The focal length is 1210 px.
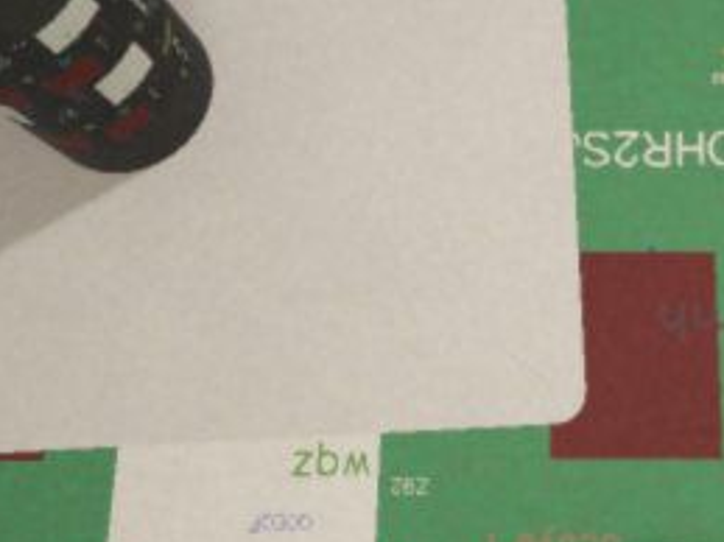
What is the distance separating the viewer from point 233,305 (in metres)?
0.601

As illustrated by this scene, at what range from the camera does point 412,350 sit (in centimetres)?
58.0

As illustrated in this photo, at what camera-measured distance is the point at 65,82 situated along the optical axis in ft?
1.682

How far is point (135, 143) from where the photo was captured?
1.942ft

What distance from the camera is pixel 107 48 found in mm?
513
